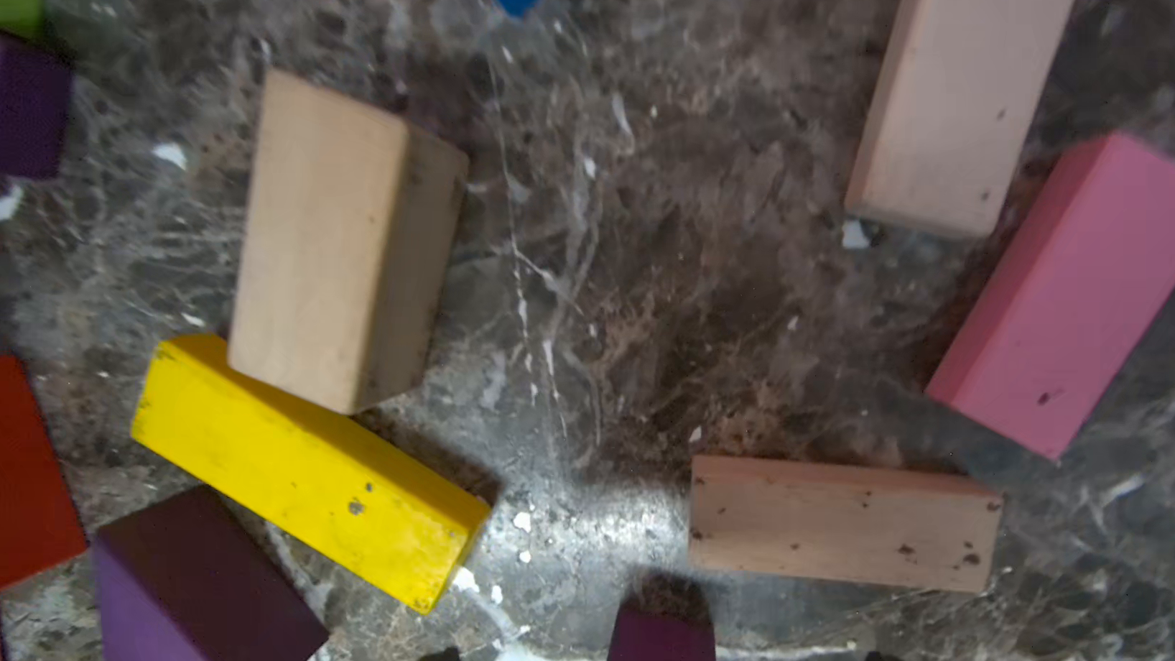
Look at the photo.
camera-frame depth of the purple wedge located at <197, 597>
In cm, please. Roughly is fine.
13 cm.
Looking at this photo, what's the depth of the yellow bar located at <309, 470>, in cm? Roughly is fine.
Around 13 cm.
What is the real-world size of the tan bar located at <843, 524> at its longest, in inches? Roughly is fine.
Around 3 in long.
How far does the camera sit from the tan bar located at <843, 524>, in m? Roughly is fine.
Maybe 0.12 m.
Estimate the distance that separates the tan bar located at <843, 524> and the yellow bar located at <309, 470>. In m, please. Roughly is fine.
Somewhere around 0.14 m.
